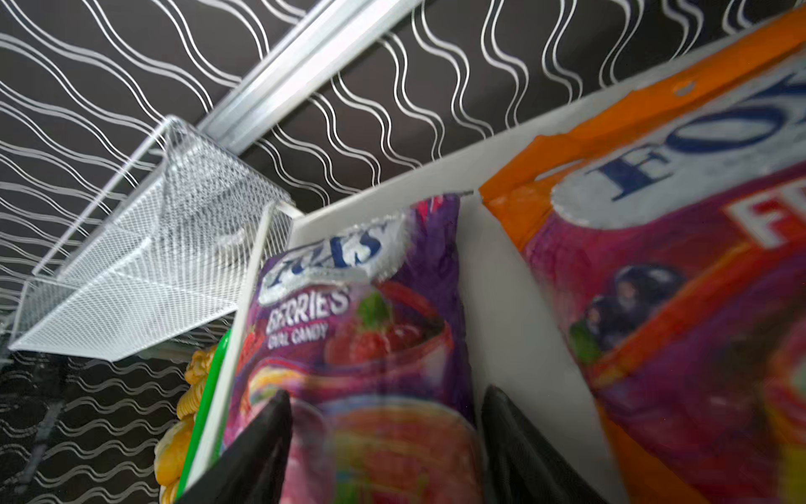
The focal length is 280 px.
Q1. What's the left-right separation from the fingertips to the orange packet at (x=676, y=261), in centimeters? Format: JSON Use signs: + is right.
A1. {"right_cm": 6.5}

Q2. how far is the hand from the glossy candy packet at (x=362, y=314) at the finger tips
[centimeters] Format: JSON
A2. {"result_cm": 2.9}

